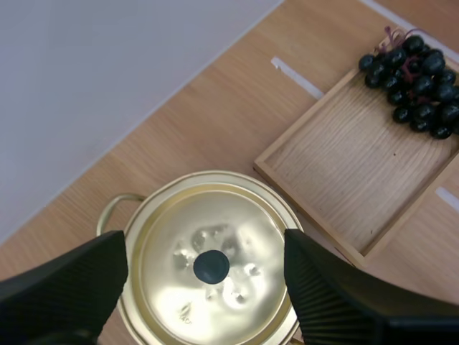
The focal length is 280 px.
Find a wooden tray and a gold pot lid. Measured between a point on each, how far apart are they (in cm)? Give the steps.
Wooden tray: at (356, 172), depth: about 32.1 cm
Gold pot lid: at (204, 238), depth: about 24.5 cm
Difference in the image plane: about 17.6 cm
Depth difference = 32.1 - 24.5 = 7.6 cm
Total distance = sqrt(difference in the image plane^2 + depth difference^2) = sqrt(17.6^2 + 7.6^2) = 19.2 cm
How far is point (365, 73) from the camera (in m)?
0.35
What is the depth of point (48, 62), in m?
0.22
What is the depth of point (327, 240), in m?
0.31
